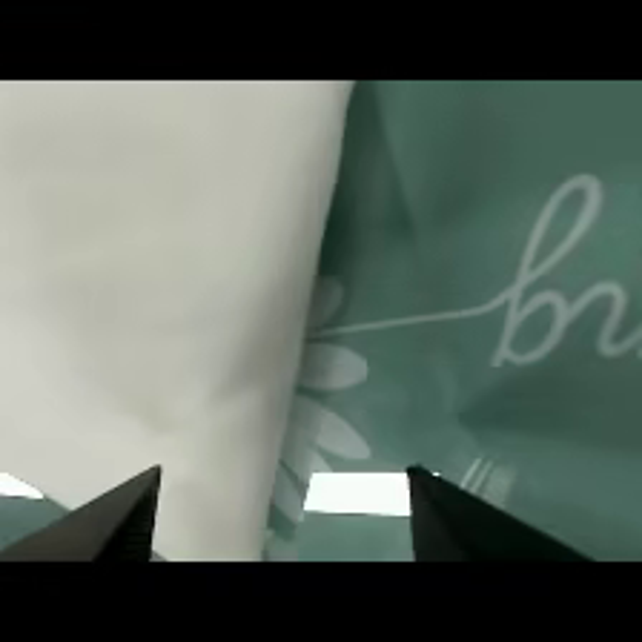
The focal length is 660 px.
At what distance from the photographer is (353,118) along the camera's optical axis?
145 mm

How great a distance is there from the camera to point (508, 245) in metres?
0.14

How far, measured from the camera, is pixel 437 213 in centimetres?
14.4

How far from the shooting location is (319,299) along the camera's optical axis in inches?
6.76

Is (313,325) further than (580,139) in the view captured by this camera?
Yes

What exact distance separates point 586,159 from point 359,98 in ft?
0.16

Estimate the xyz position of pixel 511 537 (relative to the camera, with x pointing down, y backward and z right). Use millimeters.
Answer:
(39, -143, 51)

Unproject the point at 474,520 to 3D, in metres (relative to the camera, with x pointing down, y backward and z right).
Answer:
(0.038, -0.154, 0.046)

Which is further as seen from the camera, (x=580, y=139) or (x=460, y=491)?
(x=460, y=491)

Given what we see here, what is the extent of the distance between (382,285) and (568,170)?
0.05 m

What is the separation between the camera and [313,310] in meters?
0.17

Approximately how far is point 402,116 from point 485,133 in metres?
0.02

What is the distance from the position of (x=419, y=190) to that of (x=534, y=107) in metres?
0.03

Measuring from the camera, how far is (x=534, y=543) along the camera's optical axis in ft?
0.46

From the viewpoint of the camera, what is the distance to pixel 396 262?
15.5 cm

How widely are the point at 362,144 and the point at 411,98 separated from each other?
1.5 cm

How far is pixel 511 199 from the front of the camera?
5.25 inches

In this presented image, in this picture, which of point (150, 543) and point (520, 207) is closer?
point (520, 207)

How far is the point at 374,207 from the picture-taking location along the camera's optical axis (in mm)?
152

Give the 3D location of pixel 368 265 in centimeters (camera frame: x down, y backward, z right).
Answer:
(-2.2, -15.9, 2.2)

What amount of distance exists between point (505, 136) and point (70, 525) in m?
0.12
